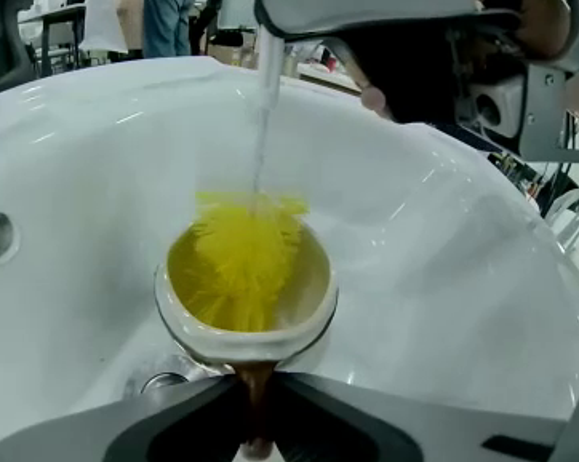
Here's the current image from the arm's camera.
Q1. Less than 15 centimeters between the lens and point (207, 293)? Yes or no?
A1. Yes

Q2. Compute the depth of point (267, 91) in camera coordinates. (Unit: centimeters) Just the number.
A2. 10.8

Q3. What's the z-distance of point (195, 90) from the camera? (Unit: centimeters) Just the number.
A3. 19.5

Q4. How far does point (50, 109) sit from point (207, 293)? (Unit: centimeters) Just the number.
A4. 15.1

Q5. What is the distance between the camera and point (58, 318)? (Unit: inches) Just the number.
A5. 3.7

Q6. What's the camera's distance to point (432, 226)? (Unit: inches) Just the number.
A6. 9.5

